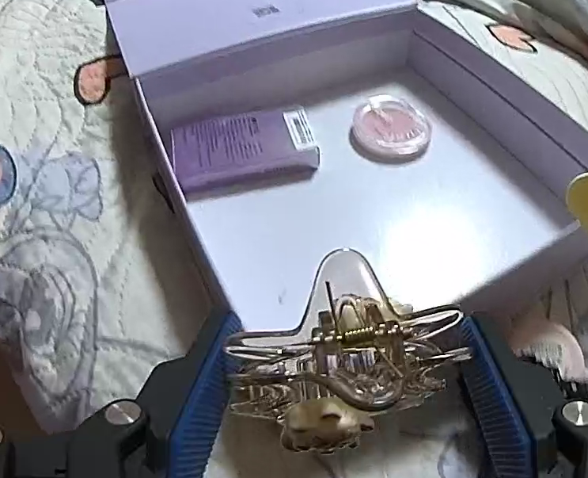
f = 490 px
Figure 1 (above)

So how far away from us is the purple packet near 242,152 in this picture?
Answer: 29.8 centimeters
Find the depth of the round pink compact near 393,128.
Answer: 31.7 centimeters
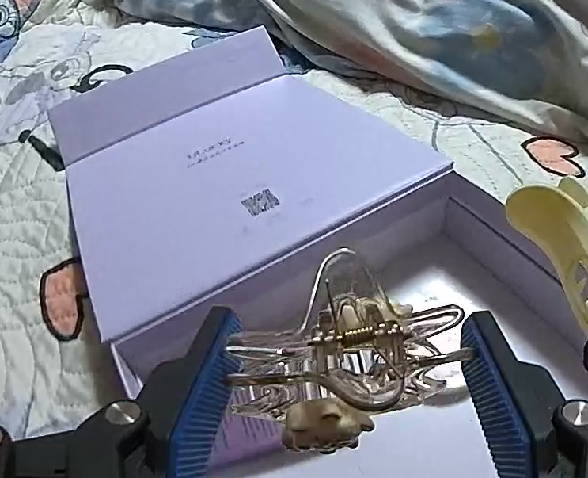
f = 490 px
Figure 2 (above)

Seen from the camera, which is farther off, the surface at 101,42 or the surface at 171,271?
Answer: the surface at 101,42
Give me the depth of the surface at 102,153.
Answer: 38.8 centimeters
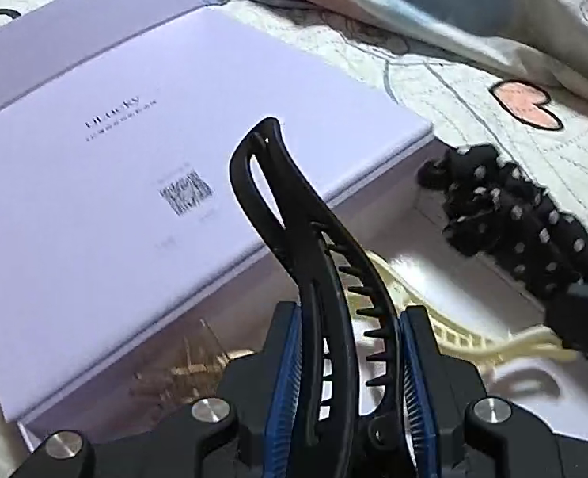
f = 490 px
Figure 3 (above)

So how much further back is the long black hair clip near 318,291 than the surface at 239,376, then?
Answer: 2.5 centimeters
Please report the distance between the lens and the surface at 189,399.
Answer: 17.0 centimeters
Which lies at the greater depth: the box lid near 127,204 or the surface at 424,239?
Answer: the surface at 424,239
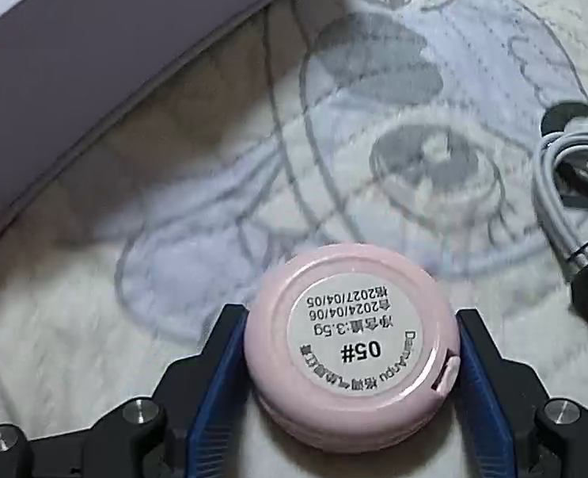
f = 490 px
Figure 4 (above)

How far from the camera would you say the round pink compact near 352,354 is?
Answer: 10.0 centimeters
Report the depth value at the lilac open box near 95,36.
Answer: 12.8 centimeters
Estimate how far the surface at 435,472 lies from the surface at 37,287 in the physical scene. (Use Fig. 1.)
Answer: 21.6 centimeters
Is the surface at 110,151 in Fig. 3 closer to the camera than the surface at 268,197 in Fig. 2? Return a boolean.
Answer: true
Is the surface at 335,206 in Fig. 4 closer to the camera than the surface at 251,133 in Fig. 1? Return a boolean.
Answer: true
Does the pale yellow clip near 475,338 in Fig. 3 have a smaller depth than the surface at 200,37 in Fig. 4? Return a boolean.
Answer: false
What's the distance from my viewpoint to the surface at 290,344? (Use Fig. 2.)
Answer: 10.5 centimeters
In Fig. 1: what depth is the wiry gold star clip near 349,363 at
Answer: 10.6 centimeters
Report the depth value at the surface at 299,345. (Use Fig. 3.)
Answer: 10.8 centimeters
